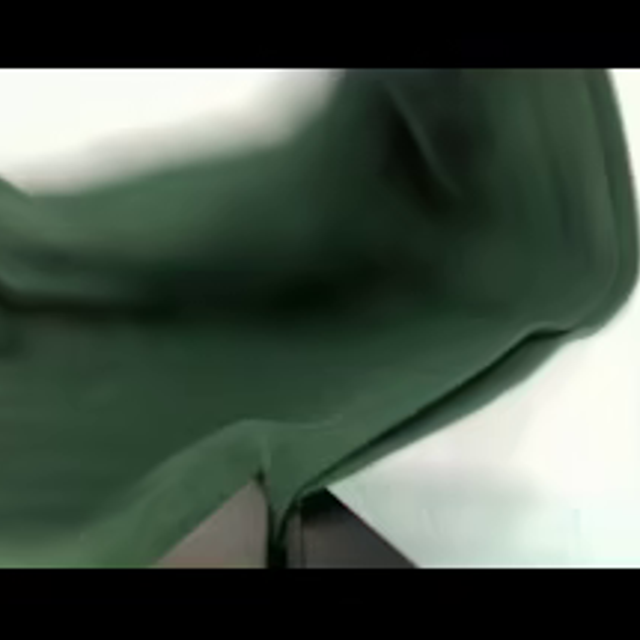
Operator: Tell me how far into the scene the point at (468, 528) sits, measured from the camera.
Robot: About 36.3 centimetres.
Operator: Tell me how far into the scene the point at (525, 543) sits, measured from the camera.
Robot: About 35.0 centimetres.
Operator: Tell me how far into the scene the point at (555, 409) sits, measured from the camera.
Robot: About 33.8 centimetres.
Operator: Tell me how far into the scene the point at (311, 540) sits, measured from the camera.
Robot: About 14.4 centimetres.
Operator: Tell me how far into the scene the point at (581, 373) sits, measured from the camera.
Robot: About 33.1 centimetres.
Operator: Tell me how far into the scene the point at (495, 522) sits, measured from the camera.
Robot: About 35.6 centimetres.
